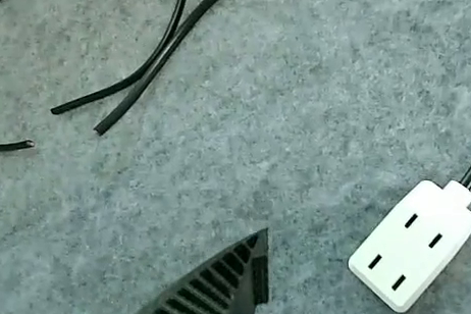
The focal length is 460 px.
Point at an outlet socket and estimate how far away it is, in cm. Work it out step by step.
Position in the image: (412, 245)
Endpoints: (372, 290), (463, 187)
Size in the image = sqrt((463 - 372)^2 + (290 - 187)^2) = 137 px
Real size: about 5.6 cm
Depth = focal length * real size / size in the image = 460 * 5.6 / 137 = 18.8 cm
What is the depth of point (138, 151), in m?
0.244
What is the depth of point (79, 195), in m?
0.247
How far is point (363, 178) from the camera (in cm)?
21.0
